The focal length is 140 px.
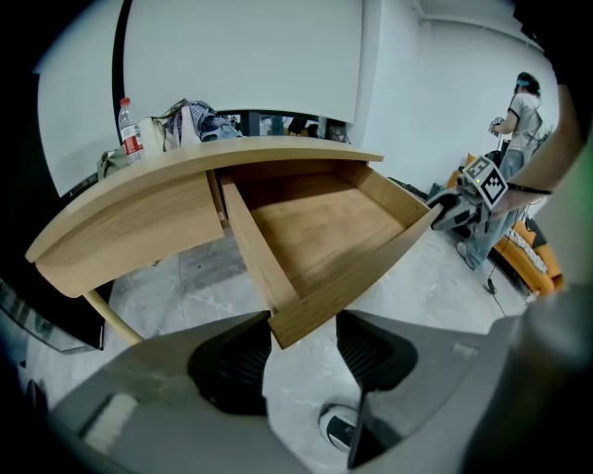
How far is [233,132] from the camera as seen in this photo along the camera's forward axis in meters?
0.61

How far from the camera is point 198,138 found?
1.513ft

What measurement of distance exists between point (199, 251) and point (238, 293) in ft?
1.00

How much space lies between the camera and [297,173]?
346mm

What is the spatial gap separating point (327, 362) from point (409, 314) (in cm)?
35.7

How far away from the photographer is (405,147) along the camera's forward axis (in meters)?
1.38

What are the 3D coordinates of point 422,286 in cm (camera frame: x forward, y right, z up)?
(50.5, 57.0, -21.7)

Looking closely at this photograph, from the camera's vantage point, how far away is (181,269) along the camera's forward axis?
1.593ft

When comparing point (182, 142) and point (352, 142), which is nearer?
point (182, 142)

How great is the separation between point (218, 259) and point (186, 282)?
0.529 ft

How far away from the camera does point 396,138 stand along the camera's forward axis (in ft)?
4.07

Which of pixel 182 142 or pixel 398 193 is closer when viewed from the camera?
pixel 398 193

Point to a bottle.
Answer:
(132, 130)

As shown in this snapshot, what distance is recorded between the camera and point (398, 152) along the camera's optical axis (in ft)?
4.67

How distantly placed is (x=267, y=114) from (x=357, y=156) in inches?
37.36

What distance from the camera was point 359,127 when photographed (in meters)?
1.01

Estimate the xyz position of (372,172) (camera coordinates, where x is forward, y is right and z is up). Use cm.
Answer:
(31.3, 18.7, 17.2)

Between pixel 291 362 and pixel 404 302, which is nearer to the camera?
pixel 291 362
